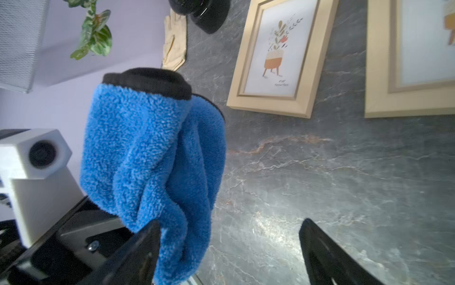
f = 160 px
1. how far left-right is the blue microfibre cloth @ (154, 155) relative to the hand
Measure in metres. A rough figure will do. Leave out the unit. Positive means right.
-0.04
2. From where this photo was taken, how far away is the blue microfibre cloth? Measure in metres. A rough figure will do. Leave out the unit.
0.09
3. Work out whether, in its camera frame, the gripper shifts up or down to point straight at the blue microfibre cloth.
up
